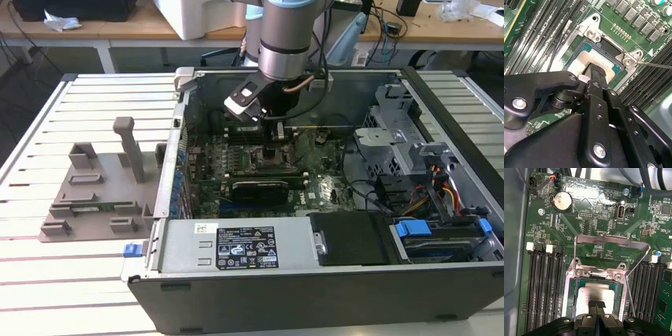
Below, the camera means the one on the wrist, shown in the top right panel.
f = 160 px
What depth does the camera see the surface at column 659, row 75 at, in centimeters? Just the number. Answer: 17.3
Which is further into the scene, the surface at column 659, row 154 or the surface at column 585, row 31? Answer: surface at column 585, row 31
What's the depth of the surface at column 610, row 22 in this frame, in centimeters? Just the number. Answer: 14.7
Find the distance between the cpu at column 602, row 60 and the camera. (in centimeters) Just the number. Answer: 15.8
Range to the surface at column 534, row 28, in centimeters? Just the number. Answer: 14.5
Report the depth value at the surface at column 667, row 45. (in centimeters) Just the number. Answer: 15.9
